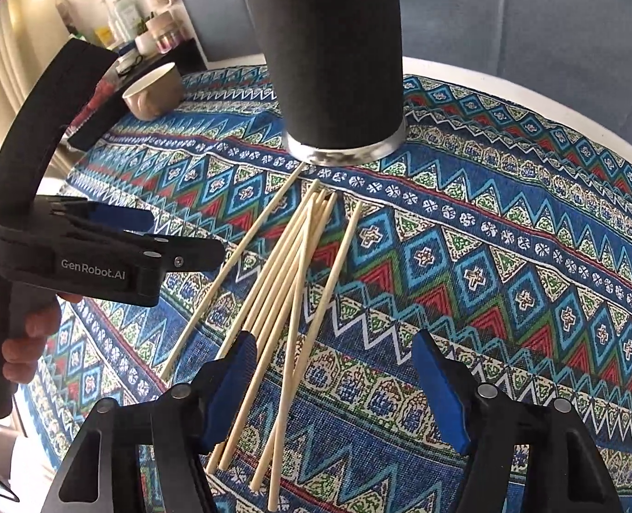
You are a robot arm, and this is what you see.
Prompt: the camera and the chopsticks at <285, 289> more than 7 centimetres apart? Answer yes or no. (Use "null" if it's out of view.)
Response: yes

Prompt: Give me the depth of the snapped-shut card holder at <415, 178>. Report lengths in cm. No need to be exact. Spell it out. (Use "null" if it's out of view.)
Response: null

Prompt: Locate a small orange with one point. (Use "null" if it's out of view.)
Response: null

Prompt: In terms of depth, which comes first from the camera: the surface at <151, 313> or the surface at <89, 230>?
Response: the surface at <89, 230>

